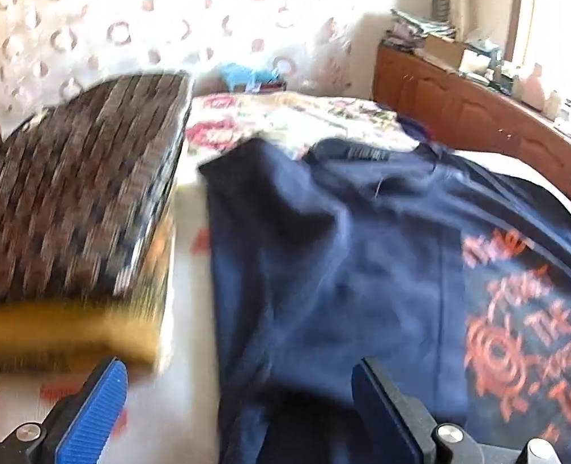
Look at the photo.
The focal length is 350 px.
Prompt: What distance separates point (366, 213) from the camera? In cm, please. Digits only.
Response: 28.0

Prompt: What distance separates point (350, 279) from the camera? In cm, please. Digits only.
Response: 21.8

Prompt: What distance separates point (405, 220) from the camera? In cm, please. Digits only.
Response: 28.3

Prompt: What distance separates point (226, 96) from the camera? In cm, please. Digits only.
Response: 130.8

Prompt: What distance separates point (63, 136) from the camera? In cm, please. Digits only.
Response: 20.8

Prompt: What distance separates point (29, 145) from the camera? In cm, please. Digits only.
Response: 19.7

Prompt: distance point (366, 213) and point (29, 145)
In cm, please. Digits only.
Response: 26.4

